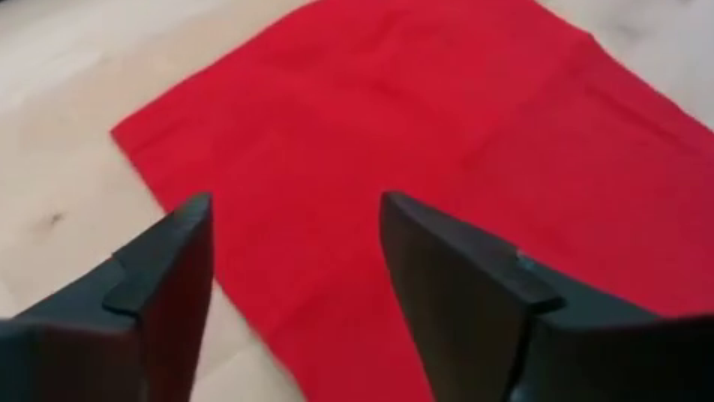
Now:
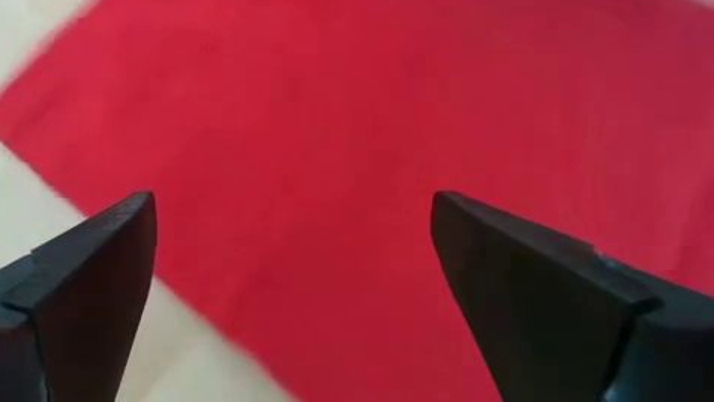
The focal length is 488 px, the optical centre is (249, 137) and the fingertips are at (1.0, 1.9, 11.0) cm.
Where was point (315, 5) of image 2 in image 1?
[394, 94]
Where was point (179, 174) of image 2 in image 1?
[255, 201]
